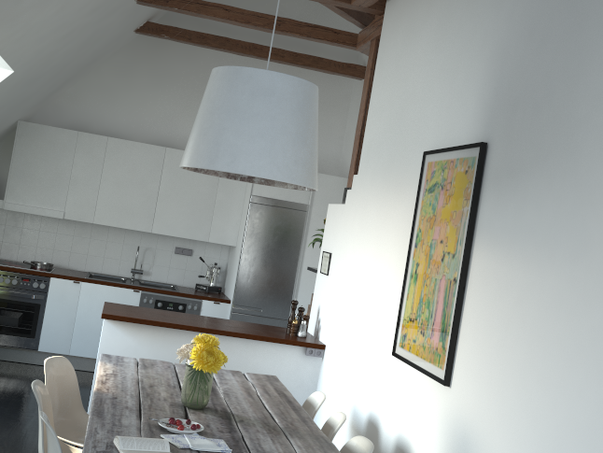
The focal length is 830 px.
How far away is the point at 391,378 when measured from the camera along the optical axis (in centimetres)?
478

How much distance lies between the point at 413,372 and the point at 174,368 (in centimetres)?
151

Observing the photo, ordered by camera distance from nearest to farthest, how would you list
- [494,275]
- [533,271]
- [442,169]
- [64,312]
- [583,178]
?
[583,178] → [533,271] → [494,275] → [442,169] → [64,312]

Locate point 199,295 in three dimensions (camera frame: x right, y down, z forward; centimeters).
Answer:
(-104, 70, 842)

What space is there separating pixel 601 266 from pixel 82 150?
6.48 m

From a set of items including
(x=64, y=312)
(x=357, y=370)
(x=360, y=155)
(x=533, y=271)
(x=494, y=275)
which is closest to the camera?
(x=533, y=271)

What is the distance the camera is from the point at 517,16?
3.90 m

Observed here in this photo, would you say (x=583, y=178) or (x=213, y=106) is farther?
(x=213, y=106)

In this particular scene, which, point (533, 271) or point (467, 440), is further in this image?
point (467, 440)

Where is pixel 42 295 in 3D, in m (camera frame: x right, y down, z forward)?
(-2.54, 0.68, 8.11)

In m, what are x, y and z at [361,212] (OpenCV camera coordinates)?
(0.43, -0.10, 5.94)

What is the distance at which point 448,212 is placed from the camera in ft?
14.0

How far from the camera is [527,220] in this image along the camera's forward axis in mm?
3478

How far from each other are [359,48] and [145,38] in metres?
3.07

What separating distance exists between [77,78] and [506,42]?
5.79 meters

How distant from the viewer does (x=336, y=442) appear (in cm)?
563

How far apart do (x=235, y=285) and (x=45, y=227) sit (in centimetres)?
217

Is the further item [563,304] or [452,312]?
[452,312]

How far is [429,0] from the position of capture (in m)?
5.21

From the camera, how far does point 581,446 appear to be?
9.34 feet

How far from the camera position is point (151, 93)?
8996mm

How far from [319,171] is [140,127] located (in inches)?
81.1

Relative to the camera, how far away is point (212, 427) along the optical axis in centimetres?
383
